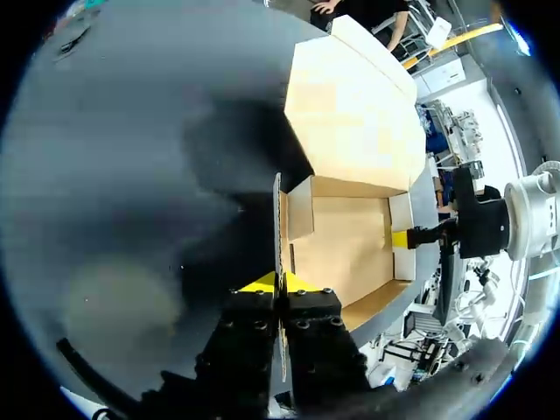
far object the spot at pixel (172, 269) vs the spot at pixel (279, 71) ... the spot at pixel (279, 71)
closest to lens, the box floor @ (350, 249) or the spot at pixel (168, 329) ... the spot at pixel (168, 329)
the spot at pixel (329, 121) vs the spot at pixel (282, 104) closest ... the spot at pixel (329, 121)
